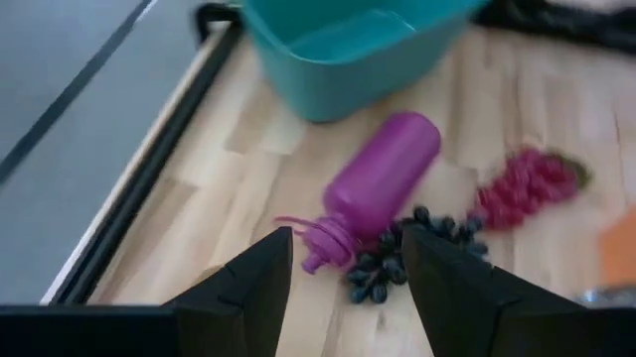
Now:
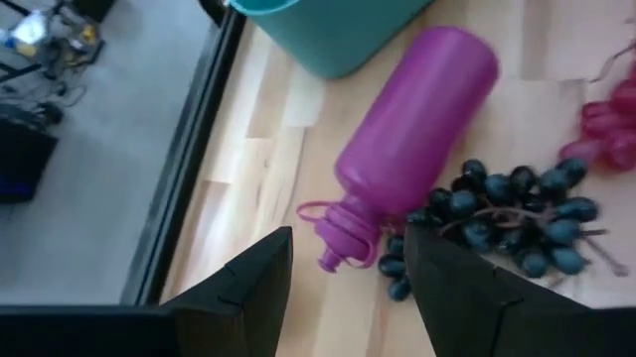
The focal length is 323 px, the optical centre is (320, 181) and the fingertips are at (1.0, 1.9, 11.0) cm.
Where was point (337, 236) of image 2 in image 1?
[328, 242]
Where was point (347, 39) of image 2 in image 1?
[340, 97]
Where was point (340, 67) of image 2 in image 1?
[328, 116]
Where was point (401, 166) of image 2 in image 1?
[383, 198]
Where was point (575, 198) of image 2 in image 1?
[478, 239]
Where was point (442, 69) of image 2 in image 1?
[413, 139]
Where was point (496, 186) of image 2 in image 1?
[436, 224]
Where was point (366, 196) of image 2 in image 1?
[350, 215]
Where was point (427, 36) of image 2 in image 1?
[403, 115]
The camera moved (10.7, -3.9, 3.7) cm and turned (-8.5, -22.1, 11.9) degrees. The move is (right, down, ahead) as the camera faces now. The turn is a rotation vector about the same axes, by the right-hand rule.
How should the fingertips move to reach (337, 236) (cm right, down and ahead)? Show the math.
Same point in image 1: (328, 242)
Lens distortion: small
With the camera's turn undone = (328, 242) rotated by (8.5, 22.1, -11.9) degrees = (467, 180)
Disparity in x = 467 - 337 = 130 px
Pixels from centre = 467 - 320 = 147 px
Depth = (focal length * move right - pixels from centre * move ahead) / disparity = (323 * 10.7 - 147 * 3.7) / 130 = (3456.1 - 543.9) / 130 = 2912.2 / 130 = 22.4 cm
Right of the camera = (x - centre x) * depth / focal length = (337 - 320) * 22.4 / 323 = 1.2 cm
Down from the camera = (y - centre y) * depth / focal length = (236 - 181) * 22.4 / 323 = 3.8 cm
Offset = (right, down, depth) - fingertips = (1.2, 3.8, 22.4) - (1.0, 1.9, 11.0) = (0.2, 1.9, 11.4) cm
Between the fingers? no
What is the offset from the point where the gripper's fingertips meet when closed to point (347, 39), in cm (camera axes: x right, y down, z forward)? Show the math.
Same point in image 1: (340, 97)
Lens distortion: small
With the camera's turn undone = (340, 97) rotated by (8.5, 22.1, -11.9) degrees = (452, 15)
Disparity in x = 452 - 347 = 105 px
Pixels from centre = 452 - 320 = 132 px
Depth = (focal length * move right - pixels from centre * move ahead) / disparity = (323 * 10.7 - 132 * 3.7) / 105 = (3456.1 - 488.4) / 105 = 2967.7 / 105 = 28.3 cm
Right of the camera ≈ 2.3 cm
Down from the camera ≈ -12.6 cm
Offset = (right, down, depth) - fingertips = (2.3, -12.6, 28.3) - (1.0, 1.9, 11.0) = (1.3, -14.5, 17.3) cm
Between the fingers? no
